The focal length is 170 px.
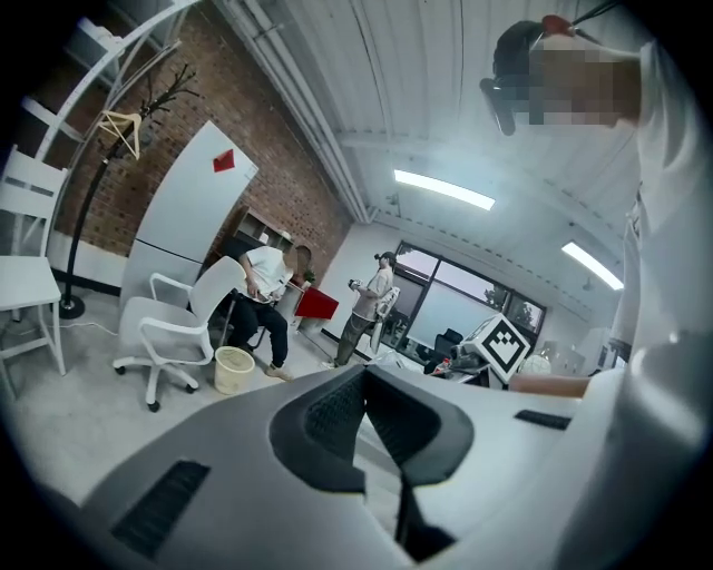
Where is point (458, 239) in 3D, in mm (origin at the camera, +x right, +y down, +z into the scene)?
(1917, -876, 2969)

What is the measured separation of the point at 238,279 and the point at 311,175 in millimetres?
2136

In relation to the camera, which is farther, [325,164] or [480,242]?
[480,242]

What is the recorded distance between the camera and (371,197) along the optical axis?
3.17m

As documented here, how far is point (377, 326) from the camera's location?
1932 mm

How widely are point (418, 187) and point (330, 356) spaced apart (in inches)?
115.73

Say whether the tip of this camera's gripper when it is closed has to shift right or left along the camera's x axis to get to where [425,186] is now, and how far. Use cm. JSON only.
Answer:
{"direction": "right", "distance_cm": 75.3}

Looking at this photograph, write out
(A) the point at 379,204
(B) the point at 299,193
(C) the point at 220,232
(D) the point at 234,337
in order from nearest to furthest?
1. (D) the point at 234,337
2. (C) the point at 220,232
3. (B) the point at 299,193
4. (A) the point at 379,204

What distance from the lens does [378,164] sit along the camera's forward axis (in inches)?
87.29

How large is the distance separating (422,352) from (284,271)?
2874mm

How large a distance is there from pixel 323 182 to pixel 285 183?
73.4 cm

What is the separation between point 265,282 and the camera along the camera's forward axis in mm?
1348

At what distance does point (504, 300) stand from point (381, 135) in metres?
3.61

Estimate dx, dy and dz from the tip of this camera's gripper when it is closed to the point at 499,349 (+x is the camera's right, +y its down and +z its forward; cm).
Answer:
(16.5, 2.7, 5.7)

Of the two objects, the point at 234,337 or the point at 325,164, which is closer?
the point at 234,337

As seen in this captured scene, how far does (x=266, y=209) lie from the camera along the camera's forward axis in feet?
6.04

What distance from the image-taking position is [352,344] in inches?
77.32

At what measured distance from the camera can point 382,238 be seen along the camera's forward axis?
11.611ft

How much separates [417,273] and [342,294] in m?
1.62

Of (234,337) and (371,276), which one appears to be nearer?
(234,337)

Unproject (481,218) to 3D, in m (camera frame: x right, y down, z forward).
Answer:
(1.858, -1.010, 2.157)

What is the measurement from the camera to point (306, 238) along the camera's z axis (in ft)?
8.82

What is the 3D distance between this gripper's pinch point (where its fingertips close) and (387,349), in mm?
3403

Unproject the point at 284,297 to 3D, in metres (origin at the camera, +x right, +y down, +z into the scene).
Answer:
(-1.061, 0.185, 2.261)

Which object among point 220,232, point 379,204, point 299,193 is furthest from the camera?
point 379,204

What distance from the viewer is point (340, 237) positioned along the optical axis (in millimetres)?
3549

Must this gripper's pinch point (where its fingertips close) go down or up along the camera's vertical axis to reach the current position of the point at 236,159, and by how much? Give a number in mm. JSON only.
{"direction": "up", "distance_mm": 923}
